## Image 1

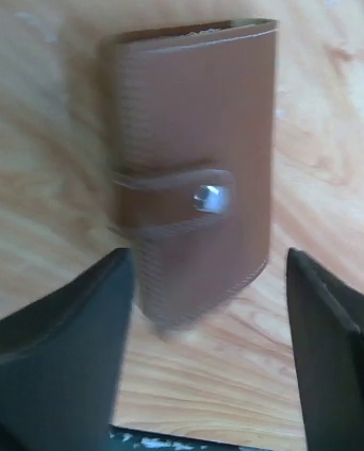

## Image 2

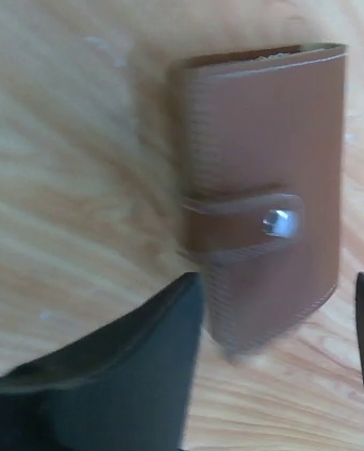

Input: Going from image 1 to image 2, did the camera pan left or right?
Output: left
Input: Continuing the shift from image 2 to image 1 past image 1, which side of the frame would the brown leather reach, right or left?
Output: left
